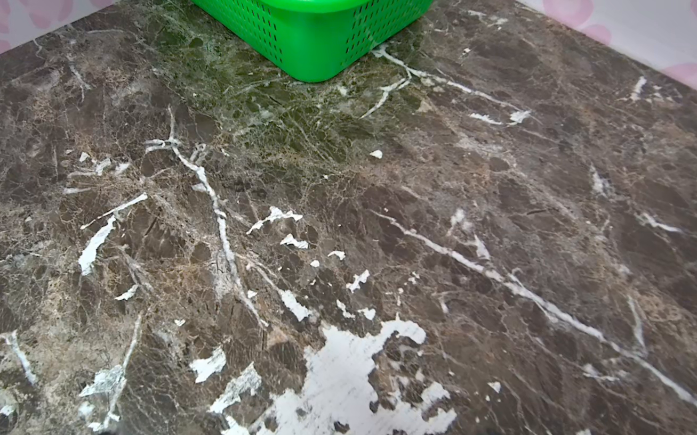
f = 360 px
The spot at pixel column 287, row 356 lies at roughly 0.23 meters from the camera.
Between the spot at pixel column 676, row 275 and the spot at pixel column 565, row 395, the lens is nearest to the spot at pixel column 565, row 395.
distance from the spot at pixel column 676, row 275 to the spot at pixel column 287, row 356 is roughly 0.28 meters
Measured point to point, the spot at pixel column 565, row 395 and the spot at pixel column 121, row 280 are 0.30 meters apart.
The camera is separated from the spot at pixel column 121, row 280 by 0.24 meters.
